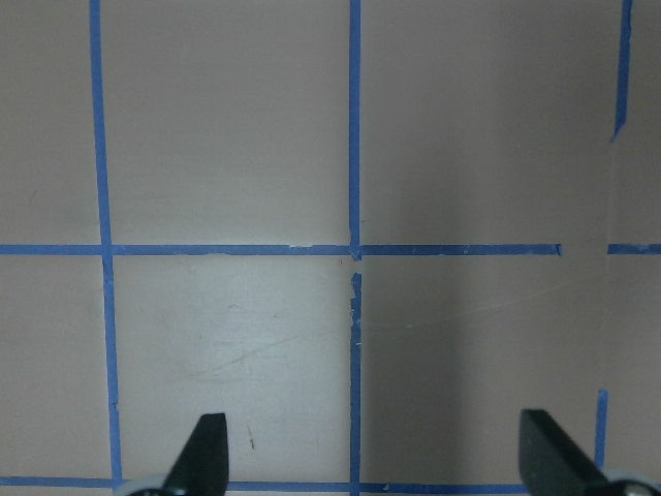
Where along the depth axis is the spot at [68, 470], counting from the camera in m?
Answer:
0.482
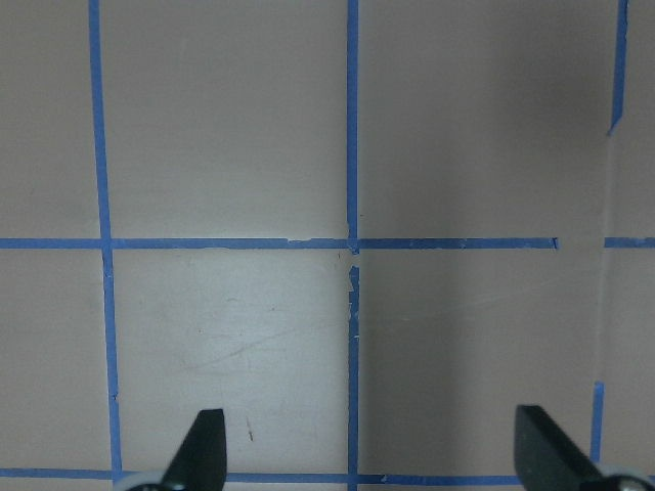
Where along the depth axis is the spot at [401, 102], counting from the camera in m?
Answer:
0.436
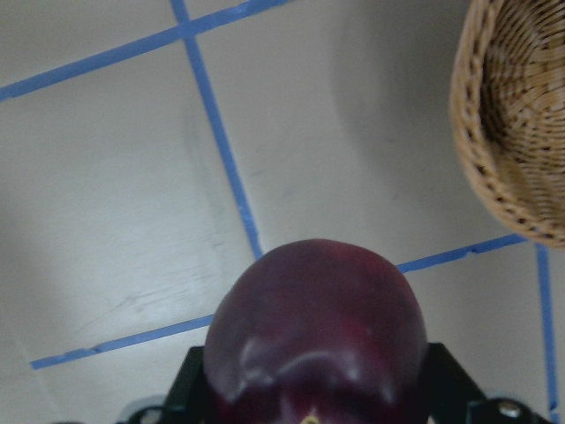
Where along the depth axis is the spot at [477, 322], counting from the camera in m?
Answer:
0.379
